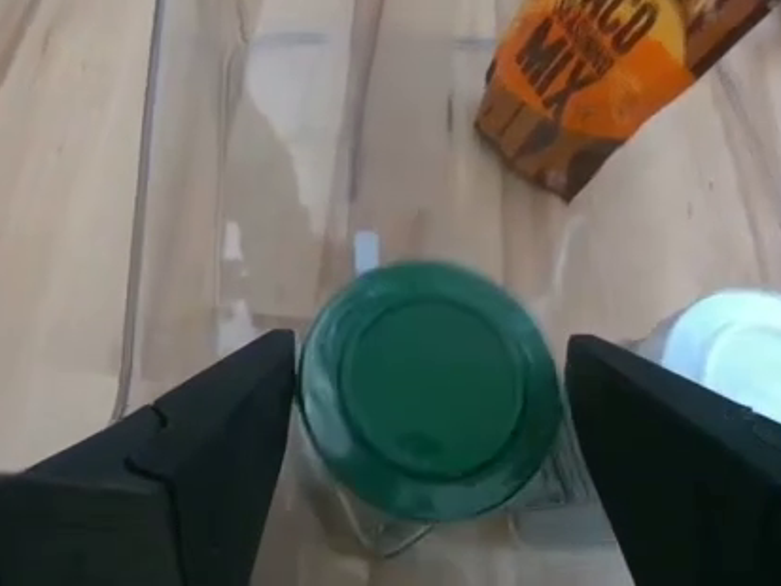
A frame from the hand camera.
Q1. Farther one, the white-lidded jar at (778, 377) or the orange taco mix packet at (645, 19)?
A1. the orange taco mix packet

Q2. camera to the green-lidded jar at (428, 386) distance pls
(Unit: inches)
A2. approx. 3.8 in

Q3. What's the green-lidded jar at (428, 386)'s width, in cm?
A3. approx. 4.3 cm

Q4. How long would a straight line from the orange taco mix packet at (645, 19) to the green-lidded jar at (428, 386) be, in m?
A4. approx. 0.148 m

